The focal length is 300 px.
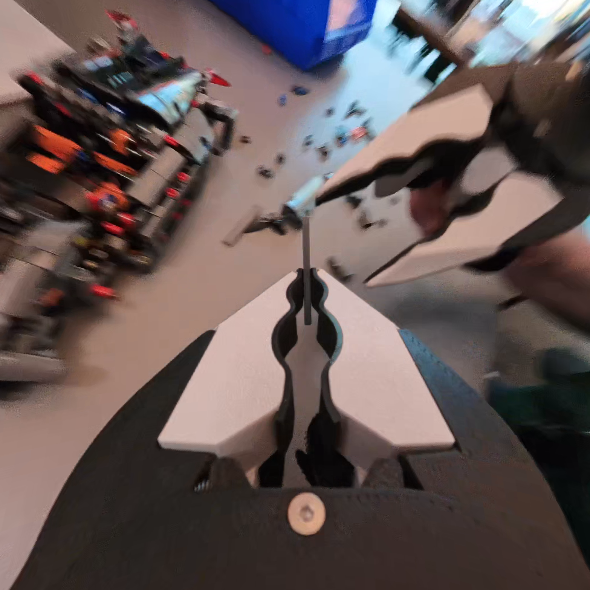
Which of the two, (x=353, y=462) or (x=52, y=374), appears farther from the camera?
(x=52, y=374)

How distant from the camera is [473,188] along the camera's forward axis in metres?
0.180

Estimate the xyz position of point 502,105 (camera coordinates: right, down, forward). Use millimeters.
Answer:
(113, -101, 161)

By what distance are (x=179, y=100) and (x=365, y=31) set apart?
45.3 cm

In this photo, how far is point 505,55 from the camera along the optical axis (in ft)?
5.228

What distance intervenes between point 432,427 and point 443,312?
0.259 meters

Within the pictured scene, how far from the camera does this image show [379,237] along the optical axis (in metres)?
0.320

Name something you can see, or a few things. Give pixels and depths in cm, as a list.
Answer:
- thin grey plate (306, 274): 13.1 cm

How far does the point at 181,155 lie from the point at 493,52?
2028 millimetres

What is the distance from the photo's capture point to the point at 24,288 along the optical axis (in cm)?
14.2

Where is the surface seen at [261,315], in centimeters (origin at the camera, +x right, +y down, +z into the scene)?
(-1.1, 0.7, 10.2)

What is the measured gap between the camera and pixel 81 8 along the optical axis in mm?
330

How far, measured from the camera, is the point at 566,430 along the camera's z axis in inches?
8.40

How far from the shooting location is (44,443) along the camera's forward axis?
0.150 m

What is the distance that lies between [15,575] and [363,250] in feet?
0.977

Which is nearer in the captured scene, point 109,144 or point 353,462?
point 353,462

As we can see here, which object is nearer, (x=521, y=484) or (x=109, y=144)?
(x=521, y=484)

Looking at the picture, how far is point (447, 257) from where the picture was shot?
14.1 cm
